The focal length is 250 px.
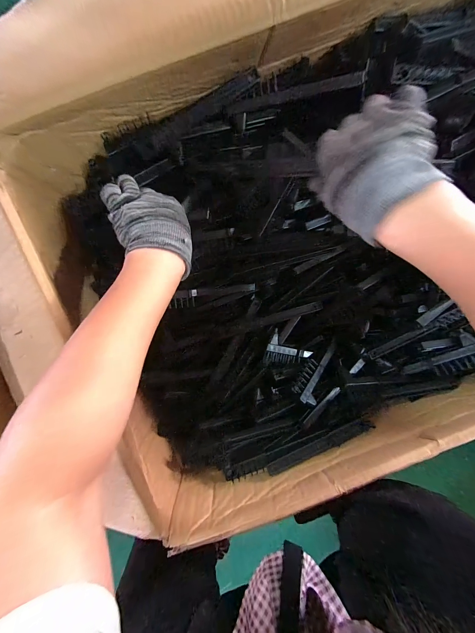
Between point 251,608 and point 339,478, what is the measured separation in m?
0.180

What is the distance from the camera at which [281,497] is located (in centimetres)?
33.1

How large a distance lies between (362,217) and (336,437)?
33.7cm

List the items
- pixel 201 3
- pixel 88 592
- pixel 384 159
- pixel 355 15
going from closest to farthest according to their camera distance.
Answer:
pixel 88 592, pixel 384 159, pixel 201 3, pixel 355 15

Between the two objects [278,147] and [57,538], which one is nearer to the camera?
[57,538]

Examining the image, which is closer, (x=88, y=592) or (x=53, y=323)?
(x=88, y=592)

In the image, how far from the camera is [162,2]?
258 millimetres

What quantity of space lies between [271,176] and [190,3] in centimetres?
19.1

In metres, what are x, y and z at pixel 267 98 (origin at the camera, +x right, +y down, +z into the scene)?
(0.042, -0.298, 0.344)

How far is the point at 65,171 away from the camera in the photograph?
0.342m

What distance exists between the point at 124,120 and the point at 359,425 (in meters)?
0.538

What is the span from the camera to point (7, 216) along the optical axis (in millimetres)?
257

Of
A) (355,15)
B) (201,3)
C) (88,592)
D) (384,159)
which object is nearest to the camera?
(88,592)

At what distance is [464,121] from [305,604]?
622mm

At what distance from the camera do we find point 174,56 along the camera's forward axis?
0.835 feet

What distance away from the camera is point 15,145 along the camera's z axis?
0.270m

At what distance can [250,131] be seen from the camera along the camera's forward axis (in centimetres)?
35.7

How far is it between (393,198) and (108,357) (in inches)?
9.75

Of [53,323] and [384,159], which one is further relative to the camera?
[53,323]

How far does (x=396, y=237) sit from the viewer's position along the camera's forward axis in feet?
0.634

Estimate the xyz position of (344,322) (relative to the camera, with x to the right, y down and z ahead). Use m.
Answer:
(0.190, 0.011, 0.448)

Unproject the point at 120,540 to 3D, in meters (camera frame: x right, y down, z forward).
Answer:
(-0.152, 0.291, 0.327)

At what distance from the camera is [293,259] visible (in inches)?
16.99
